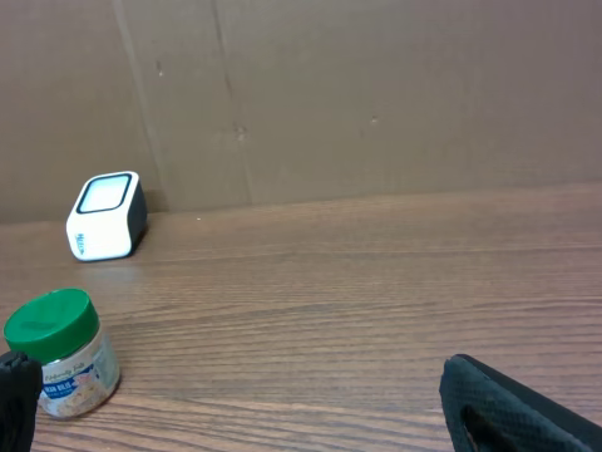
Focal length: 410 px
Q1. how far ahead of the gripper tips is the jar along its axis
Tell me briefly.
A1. The jar: 16.2 centimeters.

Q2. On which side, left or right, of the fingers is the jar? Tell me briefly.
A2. For the jar, it's left.

